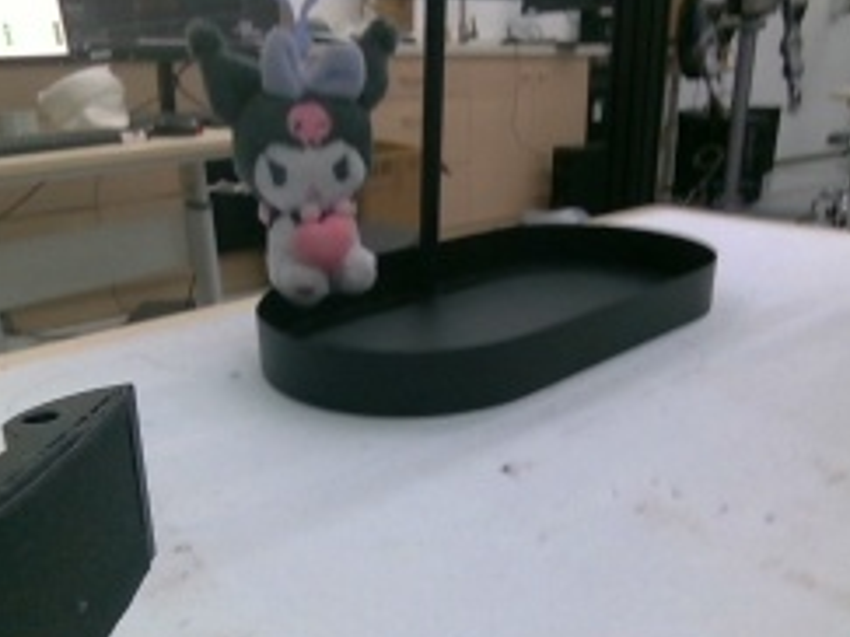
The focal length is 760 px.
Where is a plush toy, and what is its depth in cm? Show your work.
Pixel: (295, 99)
Edges: (292, 29), (292, 299)
Size in pixels = 299 - 29 = 270 px
True size ~ 12.3 cm
Distance from the camera = focal length * true size / size in pixels = 760 * 12.3 / 270 = 34.6 cm
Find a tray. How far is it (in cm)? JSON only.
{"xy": [491, 313], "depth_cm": 45.1}
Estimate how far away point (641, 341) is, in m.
0.40
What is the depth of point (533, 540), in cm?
23.7
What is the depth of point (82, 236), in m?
1.88
